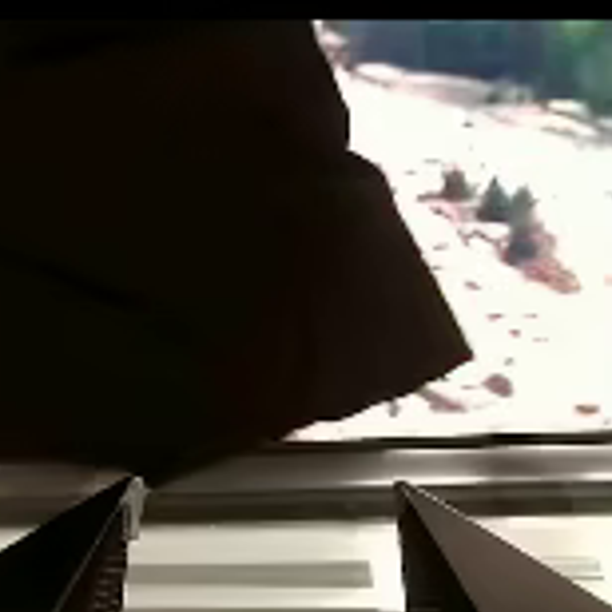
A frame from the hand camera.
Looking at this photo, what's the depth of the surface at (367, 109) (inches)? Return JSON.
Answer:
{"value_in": 10}
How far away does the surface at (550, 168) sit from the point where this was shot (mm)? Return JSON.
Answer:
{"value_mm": 262}
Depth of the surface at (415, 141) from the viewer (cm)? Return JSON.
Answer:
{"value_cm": 27}
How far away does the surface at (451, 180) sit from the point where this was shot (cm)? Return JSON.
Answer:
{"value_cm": 27}
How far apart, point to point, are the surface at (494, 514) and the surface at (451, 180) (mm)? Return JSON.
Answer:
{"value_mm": 104}
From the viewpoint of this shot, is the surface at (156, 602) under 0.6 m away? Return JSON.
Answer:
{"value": true}
